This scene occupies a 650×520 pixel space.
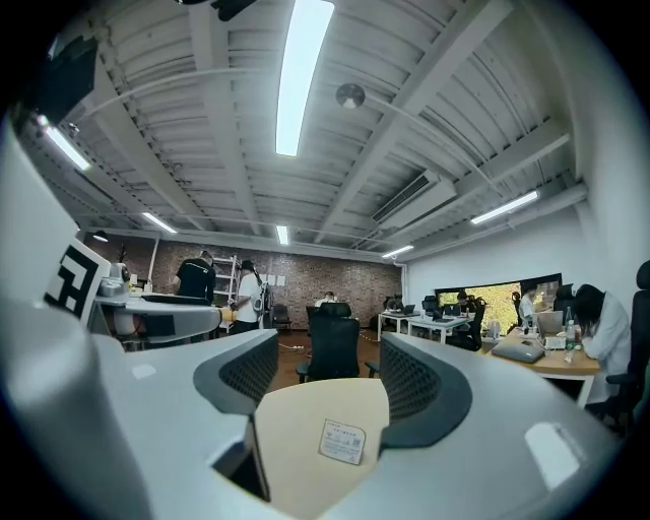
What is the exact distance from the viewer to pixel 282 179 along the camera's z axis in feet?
7.052

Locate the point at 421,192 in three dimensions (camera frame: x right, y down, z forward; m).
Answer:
(1.297, -0.935, 1.882)

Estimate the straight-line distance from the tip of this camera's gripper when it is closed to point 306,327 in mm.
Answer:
4360

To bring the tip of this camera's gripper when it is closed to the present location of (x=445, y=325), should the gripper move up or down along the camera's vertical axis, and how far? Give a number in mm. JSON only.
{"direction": "down", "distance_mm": 871}

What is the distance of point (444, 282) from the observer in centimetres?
361.6

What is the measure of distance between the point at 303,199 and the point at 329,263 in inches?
91.08

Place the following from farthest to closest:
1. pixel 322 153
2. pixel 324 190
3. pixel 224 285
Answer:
1. pixel 224 285
2. pixel 324 190
3. pixel 322 153

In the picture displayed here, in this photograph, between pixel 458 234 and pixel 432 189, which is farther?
pixel 458 234

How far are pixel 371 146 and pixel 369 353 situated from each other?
10.545 ft

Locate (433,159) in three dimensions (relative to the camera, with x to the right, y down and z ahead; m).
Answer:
(1.326, -1.269, 1.557)

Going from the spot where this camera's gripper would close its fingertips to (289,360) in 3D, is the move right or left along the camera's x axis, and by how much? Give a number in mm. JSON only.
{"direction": "left", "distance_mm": 638}

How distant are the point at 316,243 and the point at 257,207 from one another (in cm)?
181.0

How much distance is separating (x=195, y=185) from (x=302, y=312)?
150.20 inches

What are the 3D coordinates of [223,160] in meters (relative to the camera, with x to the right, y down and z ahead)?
(-1.196, -1.111, 1.374)

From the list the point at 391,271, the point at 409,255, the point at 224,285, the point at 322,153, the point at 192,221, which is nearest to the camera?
the point at 322,153

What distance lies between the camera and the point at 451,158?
4.809 ft

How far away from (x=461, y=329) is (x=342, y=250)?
3.320 metres

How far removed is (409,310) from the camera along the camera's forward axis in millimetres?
3121

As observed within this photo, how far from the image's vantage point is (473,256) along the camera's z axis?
2843mm

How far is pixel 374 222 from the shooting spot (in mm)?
3410

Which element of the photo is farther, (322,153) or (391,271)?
(391,271)

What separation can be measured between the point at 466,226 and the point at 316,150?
3421mm

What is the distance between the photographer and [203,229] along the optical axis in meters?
3.341

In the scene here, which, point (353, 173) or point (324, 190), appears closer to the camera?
point (353, 173)

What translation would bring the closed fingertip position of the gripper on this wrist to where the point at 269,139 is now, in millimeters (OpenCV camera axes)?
(-687, -1437, 1354)

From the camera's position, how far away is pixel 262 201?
8.994ft

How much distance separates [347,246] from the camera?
4.657 metres
